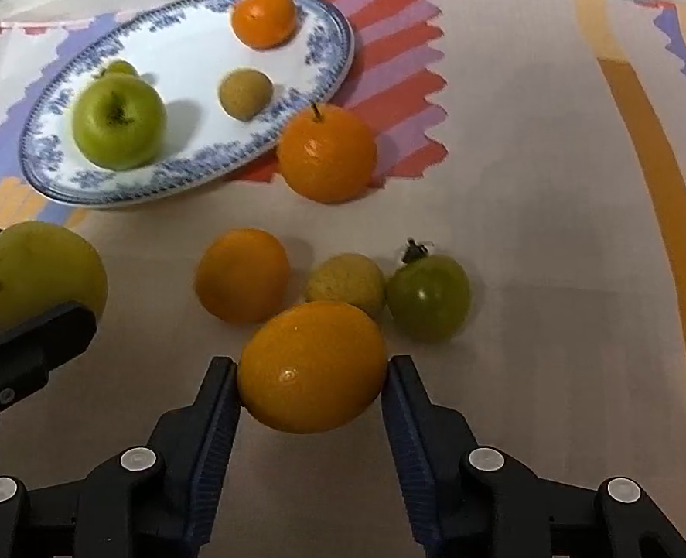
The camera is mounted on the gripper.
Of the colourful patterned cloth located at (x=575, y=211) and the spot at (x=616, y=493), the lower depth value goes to the spot at (x=616, y=493).
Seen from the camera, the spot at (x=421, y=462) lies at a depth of 81 mm.
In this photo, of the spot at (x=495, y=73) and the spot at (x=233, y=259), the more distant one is the spot at (x=495, y=73).
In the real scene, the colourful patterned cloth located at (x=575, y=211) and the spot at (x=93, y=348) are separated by 207 mm, point to point.
